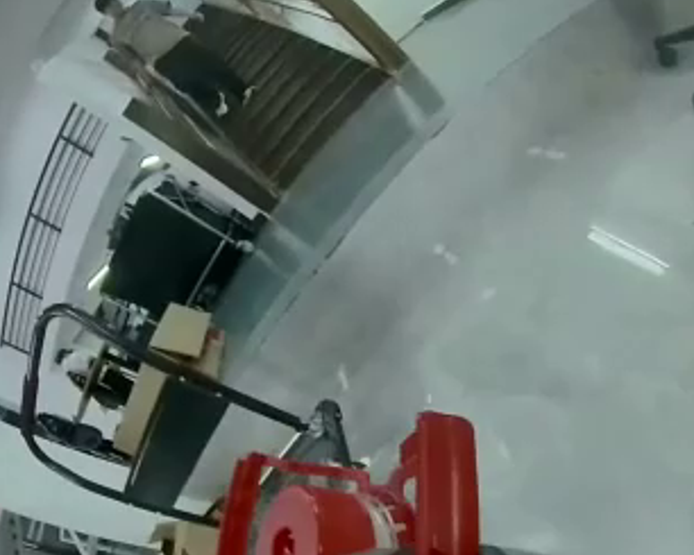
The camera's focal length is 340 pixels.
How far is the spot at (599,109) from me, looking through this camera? 0.91 meters
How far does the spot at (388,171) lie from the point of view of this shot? 1.07 meters
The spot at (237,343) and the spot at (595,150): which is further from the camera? the spot at (237,343)
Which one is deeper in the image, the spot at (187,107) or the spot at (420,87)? the spot at (187,107)
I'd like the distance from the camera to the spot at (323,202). 1.61 meters
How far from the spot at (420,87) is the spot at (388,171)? 0.84 meters
